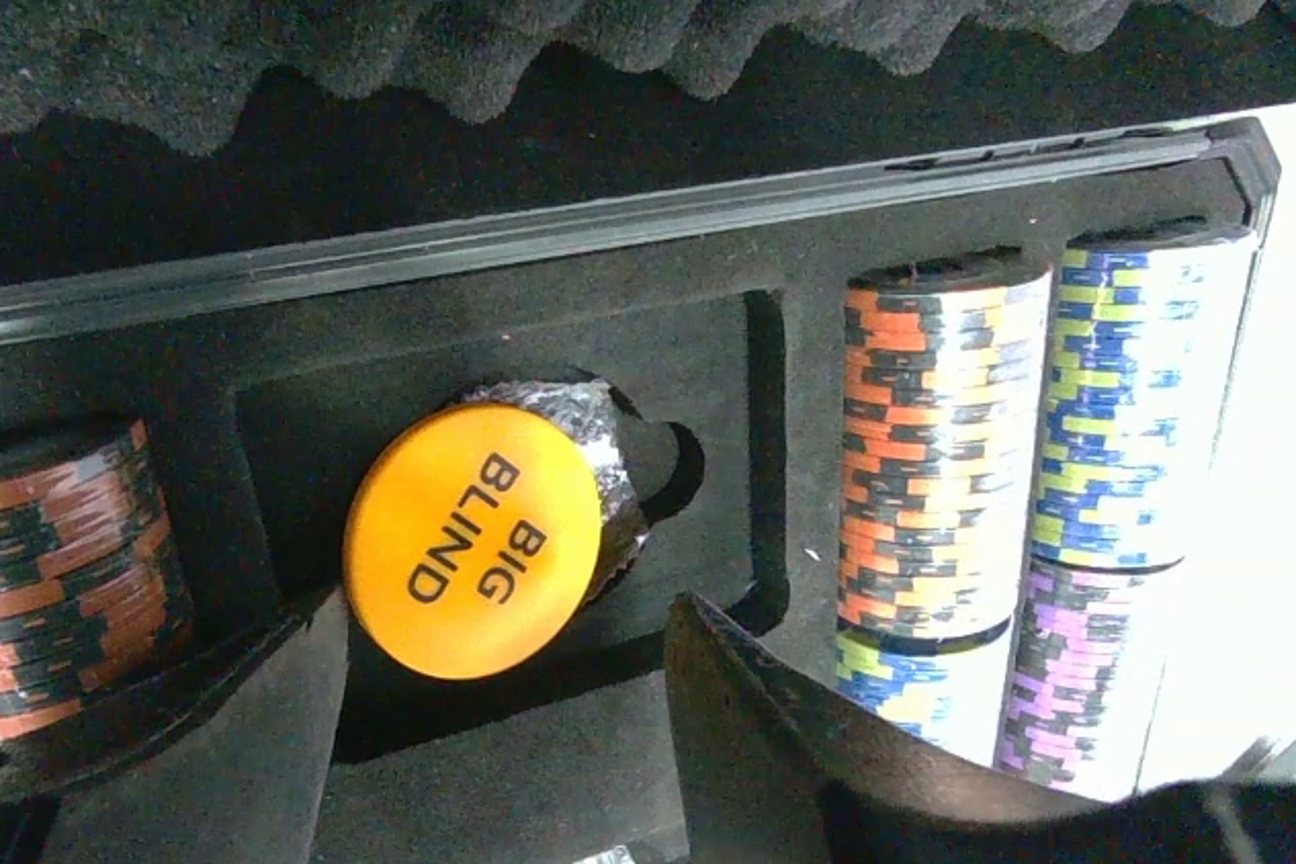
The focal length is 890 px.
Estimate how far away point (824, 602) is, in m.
0.176
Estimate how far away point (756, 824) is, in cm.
8.5
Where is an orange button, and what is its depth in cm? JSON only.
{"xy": [478, 506], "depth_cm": 14.5}
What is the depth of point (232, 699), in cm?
9.4
